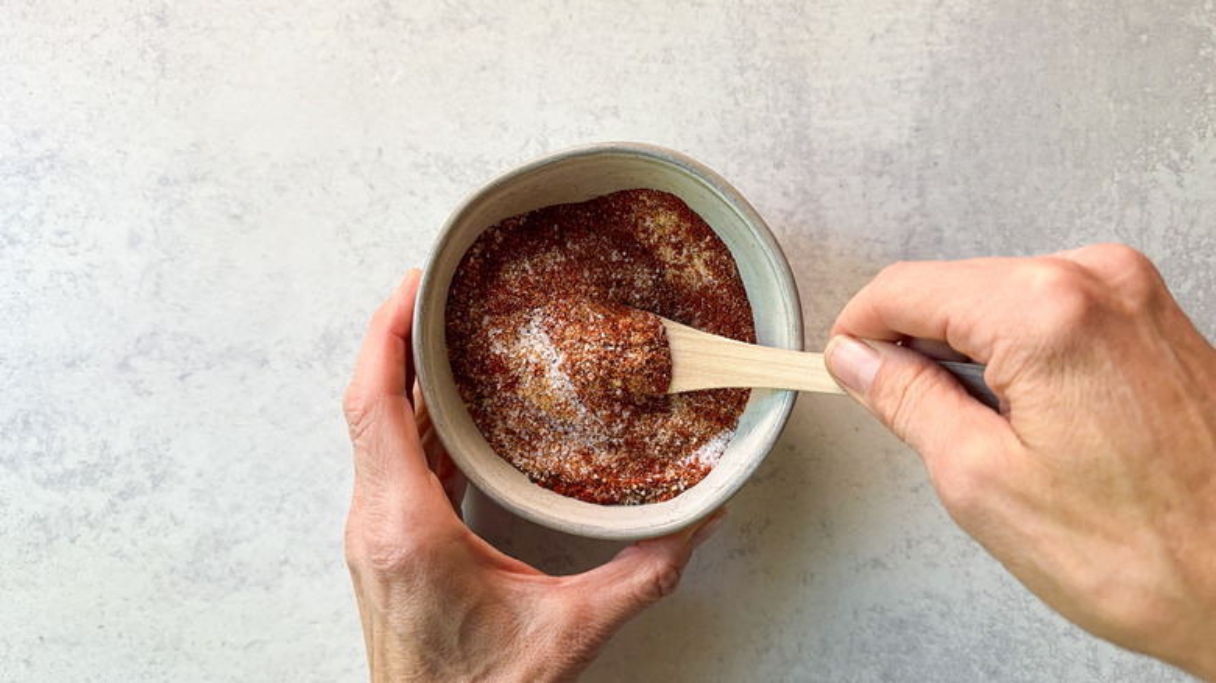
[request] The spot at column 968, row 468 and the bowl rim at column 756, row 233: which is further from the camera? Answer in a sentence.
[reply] The bowl rim at column 756, row 233, it's more distant.
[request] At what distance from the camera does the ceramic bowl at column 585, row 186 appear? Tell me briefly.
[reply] Around 14.4 inches.
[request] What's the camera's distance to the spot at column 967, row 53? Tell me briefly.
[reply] Around 16.2 inches.
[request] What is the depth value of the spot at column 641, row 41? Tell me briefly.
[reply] Approximately 16.2 inches.
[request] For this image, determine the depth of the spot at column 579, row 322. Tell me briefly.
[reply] Estimated at 14.1 inches.
